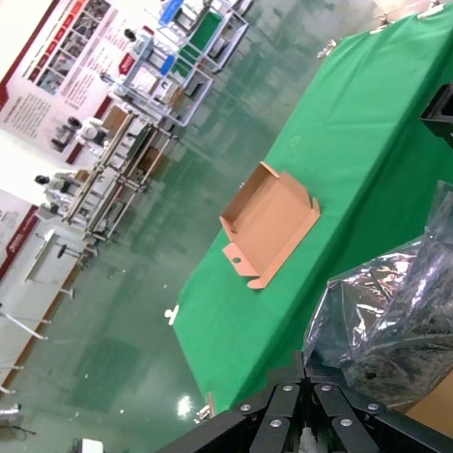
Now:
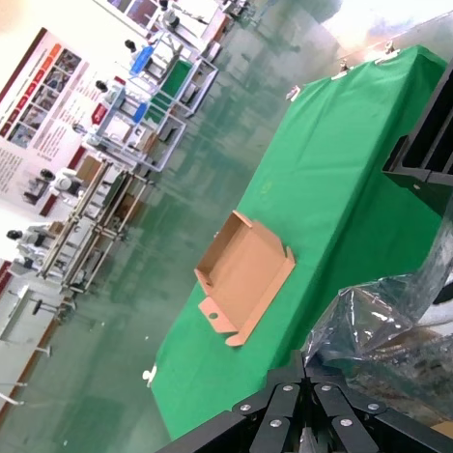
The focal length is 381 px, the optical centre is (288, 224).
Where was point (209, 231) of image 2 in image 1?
[230, 188]
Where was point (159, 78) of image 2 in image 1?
[188, 30]
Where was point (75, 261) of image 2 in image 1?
[99, 210]
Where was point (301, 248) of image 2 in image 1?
[327, 200]
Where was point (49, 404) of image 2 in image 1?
[72, 341]
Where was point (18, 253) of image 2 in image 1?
[45, 198]
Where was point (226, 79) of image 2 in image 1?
[256, 35]
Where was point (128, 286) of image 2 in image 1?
[149, 237]
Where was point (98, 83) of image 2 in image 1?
[126, 32]
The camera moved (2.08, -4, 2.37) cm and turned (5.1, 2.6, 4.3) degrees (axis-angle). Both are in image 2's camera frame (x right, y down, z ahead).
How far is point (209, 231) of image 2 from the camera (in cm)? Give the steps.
Same point in image 1: (230, 188)
Lens distortion: small
Without the rotation = (230, 188) rotated by (-5.1, -2.6, -4.3) degrees = (211, 227)
Disparity in y = 227 − 231 = -4 px, too small to triangulate
Estimated depth ≈ 400.7 cm
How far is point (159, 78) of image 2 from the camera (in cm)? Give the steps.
Same point in image 1: (188, 30)
Lens distortion: small
Without the rotation = (188, 30) rotated by (-5.1, -2.6, -4.3) degrees = (161, 77)
Disparity in x = 161 − 159 = 2 px, too small to triangulate
Estimated depth ≈ 657.9 cm
